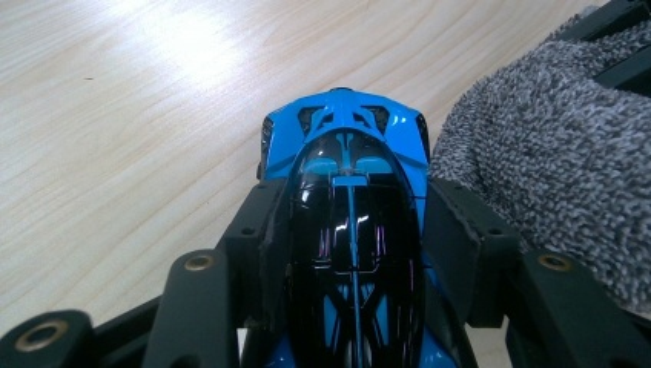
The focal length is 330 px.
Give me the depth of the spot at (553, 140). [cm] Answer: 10.1 cm
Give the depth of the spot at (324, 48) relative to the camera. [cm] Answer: 19.4 cm
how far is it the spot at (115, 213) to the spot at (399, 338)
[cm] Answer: 12.7 cm
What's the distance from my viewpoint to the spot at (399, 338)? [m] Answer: 0.079 m
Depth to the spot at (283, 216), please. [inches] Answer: 3.4 in
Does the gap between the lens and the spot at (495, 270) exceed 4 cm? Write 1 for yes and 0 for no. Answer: 1
